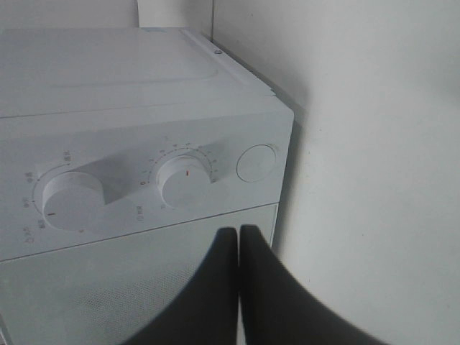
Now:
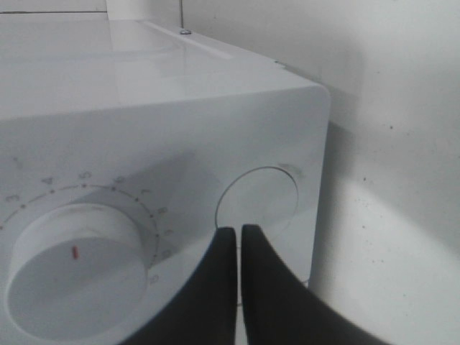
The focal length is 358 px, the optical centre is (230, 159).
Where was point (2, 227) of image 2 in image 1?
[156, 162]
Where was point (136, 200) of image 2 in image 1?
[205, 155]
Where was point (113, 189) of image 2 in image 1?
[197, 150]
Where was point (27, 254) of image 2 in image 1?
[169, 172]
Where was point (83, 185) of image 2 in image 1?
[187, 148]
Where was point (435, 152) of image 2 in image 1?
[333, 143]
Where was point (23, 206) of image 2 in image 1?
[164, 155]
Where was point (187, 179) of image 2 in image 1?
[226, 148]
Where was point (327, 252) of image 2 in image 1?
[290, 189]
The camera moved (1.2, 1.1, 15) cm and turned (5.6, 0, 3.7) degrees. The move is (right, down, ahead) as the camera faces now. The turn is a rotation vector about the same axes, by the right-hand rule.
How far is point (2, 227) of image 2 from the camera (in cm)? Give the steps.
In image 1: (156, 162)
Lens distortion: small
Corrected for the turn = (156, 162) rotated by (-5.6, 0, -3.7) degrees = (157, 202)
Shift in x = 157 - 2 = 155 px
Pixels from centre = 157 - 230 = -73 px
Depth = (focal length * move right - pixels from centre * move ahead) / shift = (358 * 1.2 - (-73) * 15) / 155 = (429.6 - (-1095)) / 155 = 1524.6 / 155 = 9.8 cm
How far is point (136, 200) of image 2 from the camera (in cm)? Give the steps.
In image 1: (205, 155)
Lens distortion: small
Corrected for the turn = (205, 155) rotated by (-5.6, 0, -3.7) degrees = (206, 192)
Shift in x = 206 - 136 = 70 px
Pixels from centre = 206 - 230 = -24 px
Depth = (focal length * move right - pixels from centre * move ahead) / shift = (358 * 1.2 - (-24) * 15) / 70 = (429.6 - (-360)) / 70 = 789.6 / 70 = 11.3 cm
